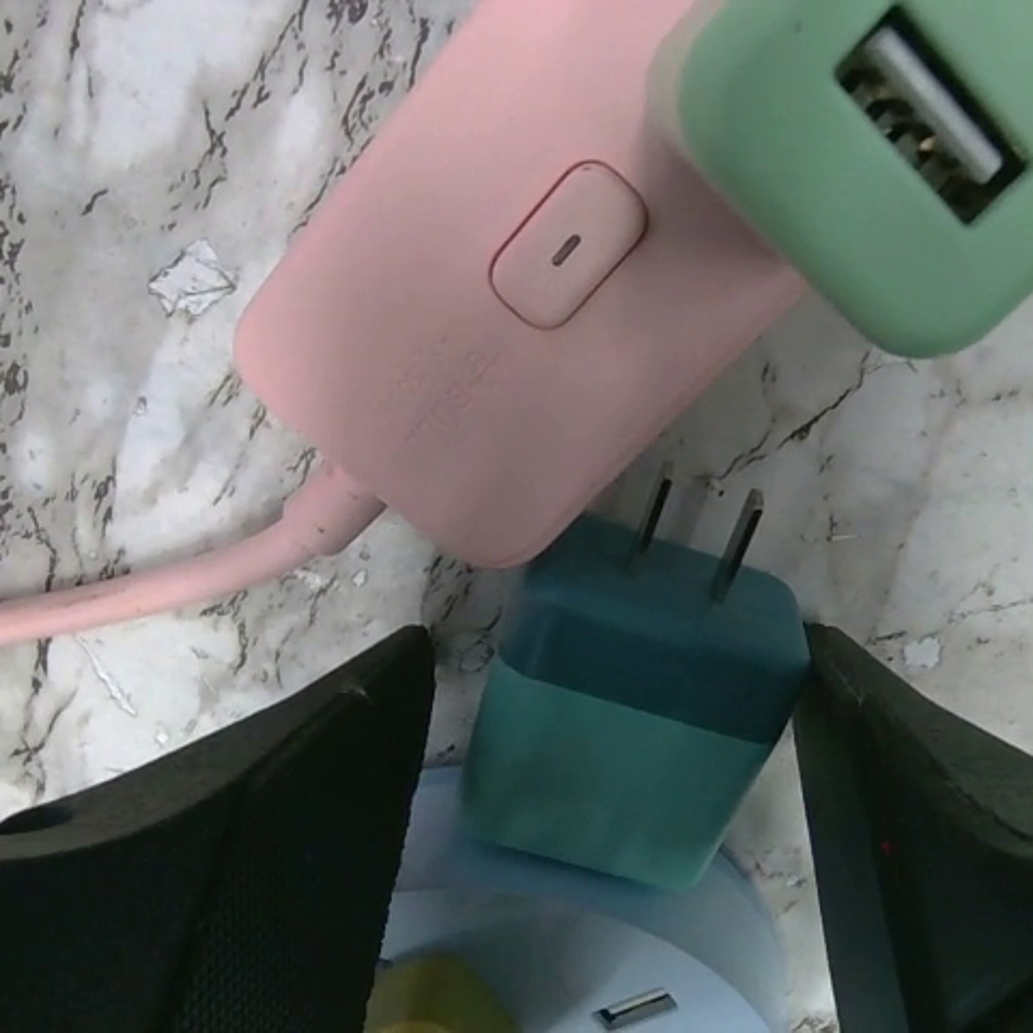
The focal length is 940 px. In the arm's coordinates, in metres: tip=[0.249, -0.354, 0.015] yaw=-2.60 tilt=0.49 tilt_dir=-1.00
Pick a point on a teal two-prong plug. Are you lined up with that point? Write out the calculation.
Teal two-prong plug: pixel (640, 724)
Spot straight below the gripper: (610, 643)
Gap right in the picture ≈ 0.005 m
Gap up in the picture ≈ 0.001 m
Picture right, in the arm's axes = (cos(yaw), sin(yaw)) = (cos(-2.60), sin(-2.60)) = (-0.857, -0.516)
Picture up, in the arm's axes = (-sin(yaw), cos(yaw)) = (0.516, -0.857)
Move = gap right × picture right + gap up × picture up = 0.005 × (-0.857, -0.516) + 0.001 × (0.516, -0.857) = (-0.004, -0.003) m
New position = tip + move = (0.249, -0.354) + (-0.004, -0.003) = (0.245, -0.357) m
Length of the move = √((-0.004)² + (-0.003)²) = 0.005 m
Lined up (within 0.02 m)? 0.005 < 0.02, so yes
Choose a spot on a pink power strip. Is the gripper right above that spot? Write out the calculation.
Pink power strip: pixel (489, 364)
Spot straight below the gripper: (610, 643)
Gap right in the picture ≈ -0.012 m
Gap up in the picture ≈ 0.050 m
Picture right, in the arm's axes = (cos(yaw), sin(yaw)) = (cos(-2.60), sin(-2.60)) = (-0.857, -0.516)
Picture up, in the arm's axes = (-sin(yaw), cos(yaw)) = (0.516, -0.857)
Move = gap right × picture right + gap up × picture up = -0.012 × (-0.857, -0.516) + 0.050 × (0.516, -0.857) = (0.036, -0.037) m
New position = tip + move = (0.249, -0.354) + (0.036, -0.037) = (0.285, -0.391) m
Length of the move = √(0.036² + (-0.037)²) = 0.052 m
Lined up (within 0.02 m)? 0.052 ≥ 0.02, so no
